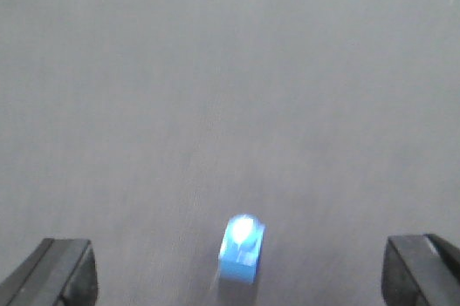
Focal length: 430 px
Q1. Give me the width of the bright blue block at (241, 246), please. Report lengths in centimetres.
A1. Maybe 3.3 centimetres.

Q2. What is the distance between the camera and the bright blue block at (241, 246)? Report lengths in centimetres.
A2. The bright blue block at (241, 246) sits about 35.7 centimetres away.

